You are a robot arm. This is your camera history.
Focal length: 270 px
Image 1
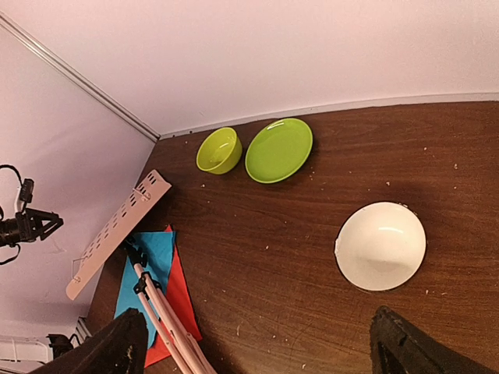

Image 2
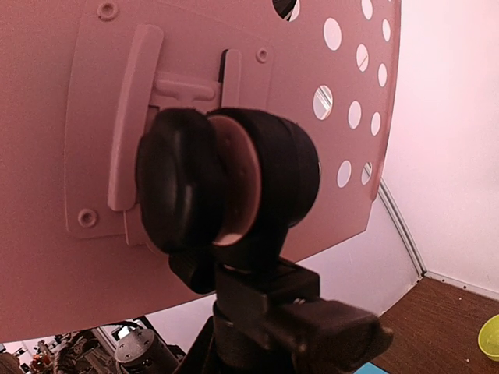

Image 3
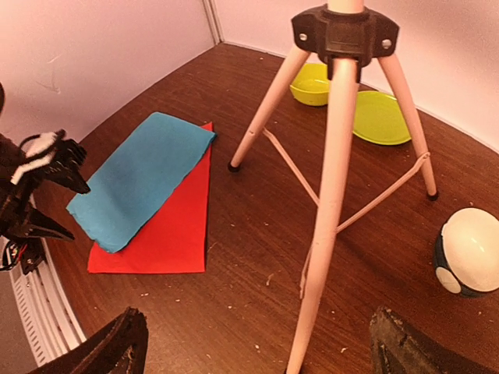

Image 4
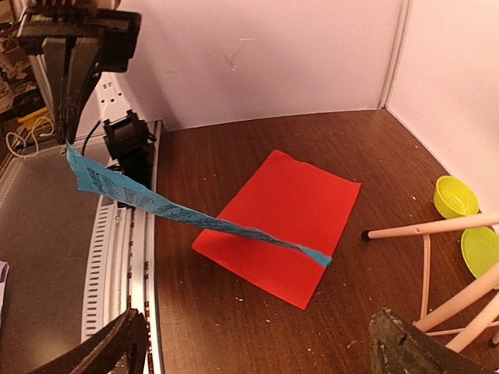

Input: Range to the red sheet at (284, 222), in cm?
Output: about 46.3 cm
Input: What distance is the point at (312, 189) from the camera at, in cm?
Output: about 51.8 cm
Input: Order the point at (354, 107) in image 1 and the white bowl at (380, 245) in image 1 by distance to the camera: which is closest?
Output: the white bowl at (380, 245) in image 1
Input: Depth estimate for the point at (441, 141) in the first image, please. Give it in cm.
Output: about 34.4 cm
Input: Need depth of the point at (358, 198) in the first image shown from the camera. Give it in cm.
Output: about 39.0 cm
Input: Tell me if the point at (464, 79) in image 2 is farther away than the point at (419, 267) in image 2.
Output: nope
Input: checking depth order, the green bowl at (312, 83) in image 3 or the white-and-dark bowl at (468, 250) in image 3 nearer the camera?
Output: the white-and-dark bowl
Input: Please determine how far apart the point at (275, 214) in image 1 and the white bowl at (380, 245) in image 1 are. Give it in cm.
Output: about 20.2 cm
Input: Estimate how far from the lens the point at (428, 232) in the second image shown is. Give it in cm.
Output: about 67.0 cm
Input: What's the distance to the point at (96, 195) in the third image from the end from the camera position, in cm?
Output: about 8.0 cm
